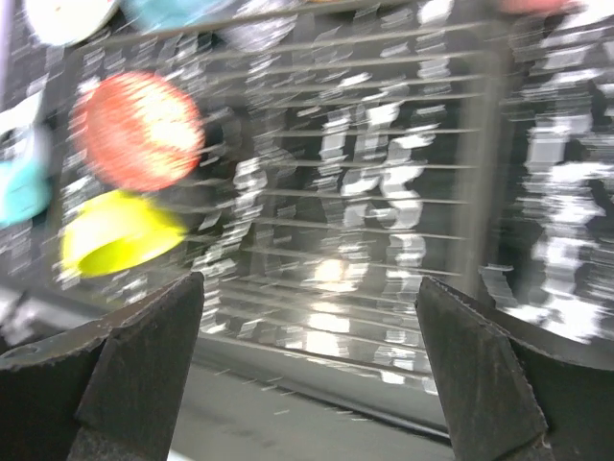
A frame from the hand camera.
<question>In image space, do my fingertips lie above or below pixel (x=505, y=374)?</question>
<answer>above</answer>
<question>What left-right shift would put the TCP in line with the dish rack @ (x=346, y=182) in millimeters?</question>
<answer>38 mm to the right</answer>
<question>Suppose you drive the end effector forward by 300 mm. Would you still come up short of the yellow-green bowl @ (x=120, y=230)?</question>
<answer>no</answer>
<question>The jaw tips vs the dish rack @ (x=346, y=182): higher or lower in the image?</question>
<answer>lower</answer>
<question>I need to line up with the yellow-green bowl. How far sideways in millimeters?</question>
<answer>174 mm to the left</answer>
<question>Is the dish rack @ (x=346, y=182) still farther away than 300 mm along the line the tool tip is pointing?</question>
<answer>no</answer>
